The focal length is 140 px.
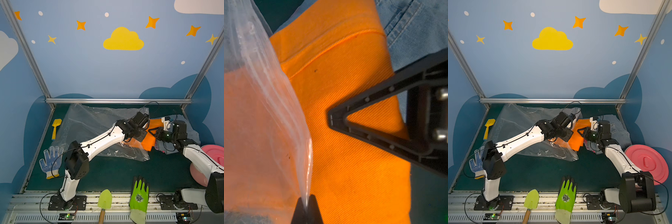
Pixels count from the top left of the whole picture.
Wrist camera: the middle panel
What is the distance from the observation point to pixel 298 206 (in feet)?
0.245

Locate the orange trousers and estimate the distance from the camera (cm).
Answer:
(345, 85), 11.7 cm

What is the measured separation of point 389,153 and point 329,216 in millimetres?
71

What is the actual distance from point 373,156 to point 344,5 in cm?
12.4

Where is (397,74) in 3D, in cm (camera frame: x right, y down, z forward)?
(3.8, -2.2, 10.0)

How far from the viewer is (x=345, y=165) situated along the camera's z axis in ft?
0.387

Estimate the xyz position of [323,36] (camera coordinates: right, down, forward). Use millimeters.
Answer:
(-12, -62, 123)

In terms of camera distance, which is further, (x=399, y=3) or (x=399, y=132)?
(x=399, y=3)

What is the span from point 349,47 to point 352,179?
103 mm

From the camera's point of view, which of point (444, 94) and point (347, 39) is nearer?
point (444, 94)

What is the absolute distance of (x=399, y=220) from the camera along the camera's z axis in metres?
0.124

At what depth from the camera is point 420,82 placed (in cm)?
9.6

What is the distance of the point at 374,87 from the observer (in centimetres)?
10.4

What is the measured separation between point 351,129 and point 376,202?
0.192 ft

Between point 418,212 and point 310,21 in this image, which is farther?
point 418,212

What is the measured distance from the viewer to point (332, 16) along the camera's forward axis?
0.126 metres

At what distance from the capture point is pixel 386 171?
11.9 centimetres

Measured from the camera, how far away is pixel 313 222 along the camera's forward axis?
66 millimetres
